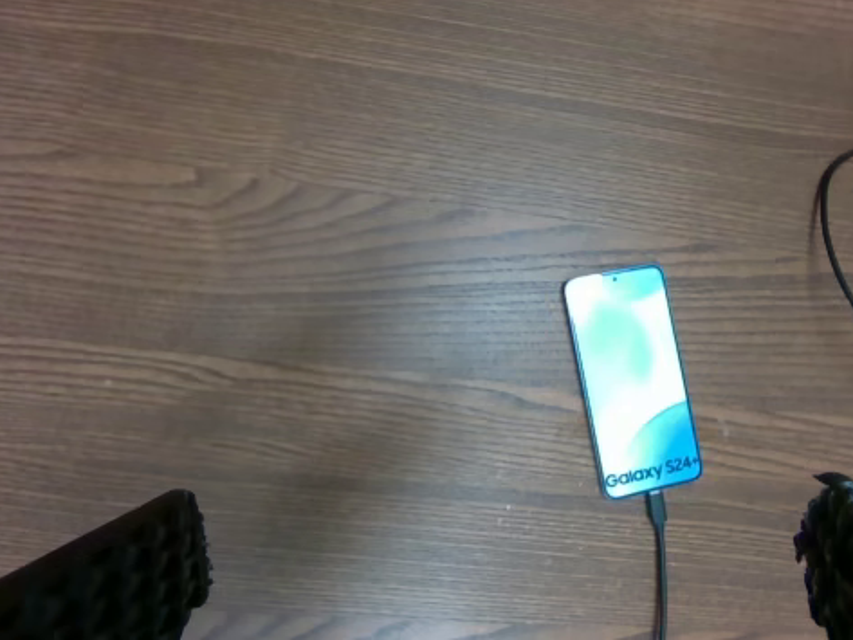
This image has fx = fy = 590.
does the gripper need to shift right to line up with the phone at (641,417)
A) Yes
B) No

A) Yes

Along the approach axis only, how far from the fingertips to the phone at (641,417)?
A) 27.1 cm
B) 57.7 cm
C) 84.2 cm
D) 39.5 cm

A) 27.1 cm

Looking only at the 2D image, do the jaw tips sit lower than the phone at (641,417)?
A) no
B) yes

B) yes

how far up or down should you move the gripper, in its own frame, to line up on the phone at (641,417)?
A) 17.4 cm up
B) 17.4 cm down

B) 17.4 cm down

